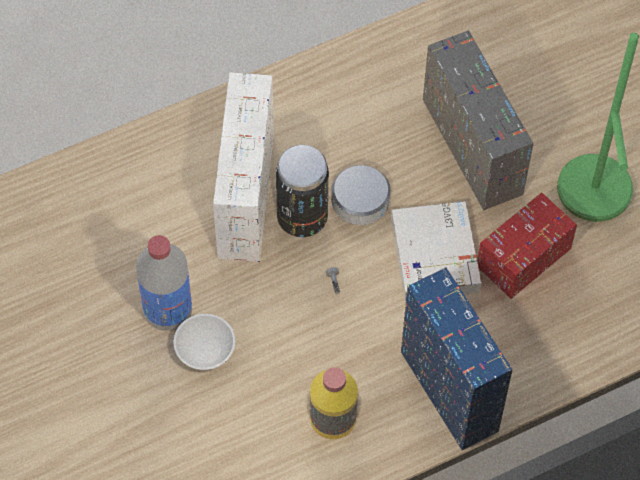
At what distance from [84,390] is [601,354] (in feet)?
2.354

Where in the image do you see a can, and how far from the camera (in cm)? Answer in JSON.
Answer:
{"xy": [360, 194], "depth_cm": 283.9}

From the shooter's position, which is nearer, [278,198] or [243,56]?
[278,198]

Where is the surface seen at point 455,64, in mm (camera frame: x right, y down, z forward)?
(192, -248, 2810)

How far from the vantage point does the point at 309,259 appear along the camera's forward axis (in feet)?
9.280

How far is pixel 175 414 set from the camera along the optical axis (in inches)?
106.87

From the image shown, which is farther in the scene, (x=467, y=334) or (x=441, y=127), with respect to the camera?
(x=441, y=127)

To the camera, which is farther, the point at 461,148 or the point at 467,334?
the point at 461,148

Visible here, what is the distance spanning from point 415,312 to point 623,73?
415mm

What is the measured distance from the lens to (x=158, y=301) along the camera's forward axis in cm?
269.4

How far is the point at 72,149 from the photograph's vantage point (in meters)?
2.912

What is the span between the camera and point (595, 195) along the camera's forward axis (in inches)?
112.79

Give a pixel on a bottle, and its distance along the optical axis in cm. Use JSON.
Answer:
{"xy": [164, 284], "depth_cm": 265.5}

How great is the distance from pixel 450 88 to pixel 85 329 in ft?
2.014

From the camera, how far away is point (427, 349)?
2.626 meters

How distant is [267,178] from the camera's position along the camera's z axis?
2851 millimetres

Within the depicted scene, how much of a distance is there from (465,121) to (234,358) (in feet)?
1.521

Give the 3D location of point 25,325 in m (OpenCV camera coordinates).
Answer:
(-0.412, 0.120, 2.777)

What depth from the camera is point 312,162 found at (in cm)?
273.2
